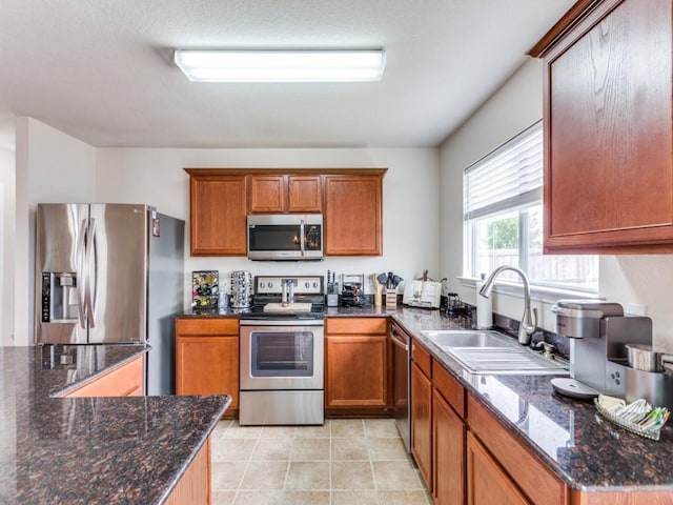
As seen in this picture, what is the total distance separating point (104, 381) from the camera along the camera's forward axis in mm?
1487

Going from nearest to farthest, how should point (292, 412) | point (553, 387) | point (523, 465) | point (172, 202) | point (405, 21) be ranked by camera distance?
1. point (523, 465)
2. point (553, 387)
3. point (405, 21)
4. point (292, 412)
5. point (172, 202)

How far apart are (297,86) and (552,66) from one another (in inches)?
56.3

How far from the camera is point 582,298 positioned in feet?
4.92

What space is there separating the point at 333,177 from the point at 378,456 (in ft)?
7.70

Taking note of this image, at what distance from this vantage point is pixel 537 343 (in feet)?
5.70

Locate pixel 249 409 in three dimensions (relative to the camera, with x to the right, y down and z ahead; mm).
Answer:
(-716, 1297, 2760)

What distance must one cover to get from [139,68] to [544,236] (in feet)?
7.66

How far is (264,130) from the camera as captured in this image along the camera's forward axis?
2.96m

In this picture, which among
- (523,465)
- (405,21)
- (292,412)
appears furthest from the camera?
(292,412)

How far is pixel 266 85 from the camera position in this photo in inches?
84.4

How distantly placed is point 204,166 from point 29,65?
158cm

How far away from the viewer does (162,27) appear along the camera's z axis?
1.61m

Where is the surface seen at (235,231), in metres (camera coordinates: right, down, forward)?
(-0.98, -0.20, 3.21)

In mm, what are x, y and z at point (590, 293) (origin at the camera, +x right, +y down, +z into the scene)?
(1150, 183, 1515)

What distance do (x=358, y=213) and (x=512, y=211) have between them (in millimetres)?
1421

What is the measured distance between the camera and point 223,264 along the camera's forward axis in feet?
11.3

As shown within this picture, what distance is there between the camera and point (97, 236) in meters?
2.53

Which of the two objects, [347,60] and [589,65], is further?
[347,60]

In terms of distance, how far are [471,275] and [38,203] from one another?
11.9 ft

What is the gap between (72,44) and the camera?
1.74 metres

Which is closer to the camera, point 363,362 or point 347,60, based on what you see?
point 347,60

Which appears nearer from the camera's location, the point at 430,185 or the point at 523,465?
the point at 523,465
